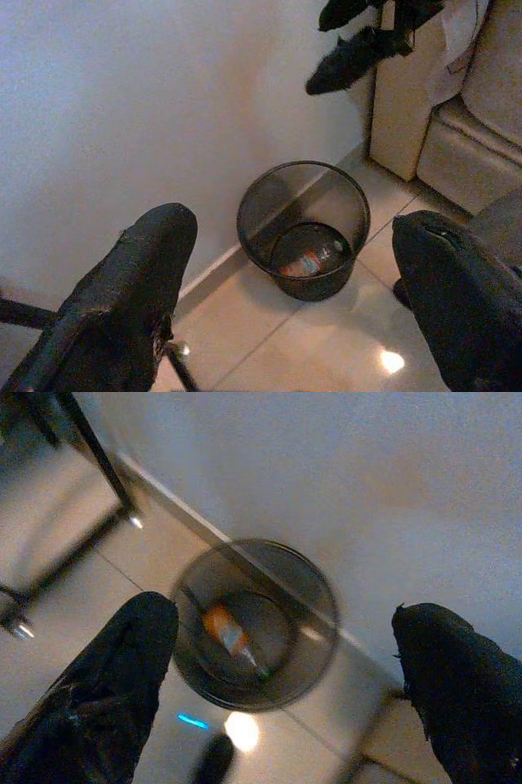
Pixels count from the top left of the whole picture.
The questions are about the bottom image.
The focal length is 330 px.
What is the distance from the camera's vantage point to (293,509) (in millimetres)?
431

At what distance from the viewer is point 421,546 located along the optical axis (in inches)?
12.69

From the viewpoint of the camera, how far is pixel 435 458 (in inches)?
9.67

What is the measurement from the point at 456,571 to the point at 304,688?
0.887 feet

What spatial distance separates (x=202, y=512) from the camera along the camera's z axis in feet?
2.264

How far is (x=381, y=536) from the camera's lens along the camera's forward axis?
350 millimetres

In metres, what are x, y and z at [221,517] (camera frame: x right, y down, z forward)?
(-0.077, -0.128, 0.633)

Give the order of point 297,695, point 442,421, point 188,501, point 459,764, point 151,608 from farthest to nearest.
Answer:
point 188,501, point 297,695, point 442,421, point 151,608, point 459,764

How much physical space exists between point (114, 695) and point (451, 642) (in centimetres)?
7.4

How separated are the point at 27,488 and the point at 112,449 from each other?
0.255 metres

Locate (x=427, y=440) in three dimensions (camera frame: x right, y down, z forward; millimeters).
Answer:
(120, -104, 239)

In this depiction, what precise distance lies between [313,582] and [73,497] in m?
0.645

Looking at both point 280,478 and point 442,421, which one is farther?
point 280,478

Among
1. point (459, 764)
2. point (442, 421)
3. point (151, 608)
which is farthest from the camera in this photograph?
point (442, 421)

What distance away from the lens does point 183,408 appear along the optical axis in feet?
1.415

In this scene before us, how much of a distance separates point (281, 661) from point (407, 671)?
0.646 m

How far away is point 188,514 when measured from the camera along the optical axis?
754 mm

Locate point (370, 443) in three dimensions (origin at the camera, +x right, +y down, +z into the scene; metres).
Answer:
(0.090, -0.116, 0.273)

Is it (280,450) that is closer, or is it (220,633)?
(280,450)

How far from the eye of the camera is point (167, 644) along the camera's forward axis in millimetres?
87

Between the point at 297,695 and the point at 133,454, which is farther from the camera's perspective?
the point at 133,454

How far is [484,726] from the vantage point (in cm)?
6.3
